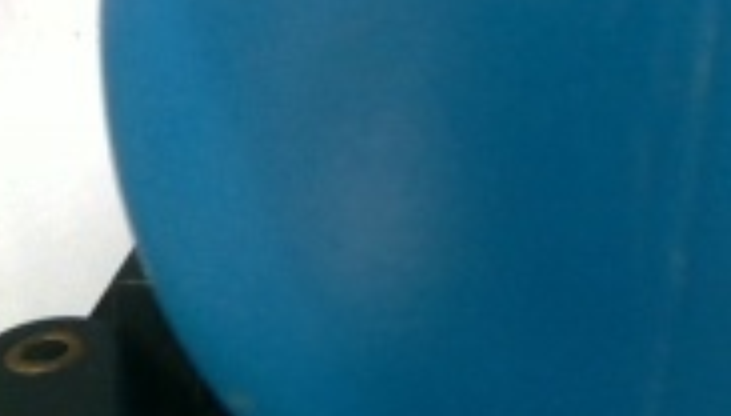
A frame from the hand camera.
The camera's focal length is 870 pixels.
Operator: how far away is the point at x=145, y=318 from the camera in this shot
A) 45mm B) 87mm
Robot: B)
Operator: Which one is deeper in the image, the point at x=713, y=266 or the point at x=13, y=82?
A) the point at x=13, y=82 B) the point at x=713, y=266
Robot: A)
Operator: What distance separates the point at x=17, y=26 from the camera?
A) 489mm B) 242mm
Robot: B)
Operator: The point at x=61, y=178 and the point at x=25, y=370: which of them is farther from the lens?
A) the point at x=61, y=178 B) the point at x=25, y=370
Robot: A)
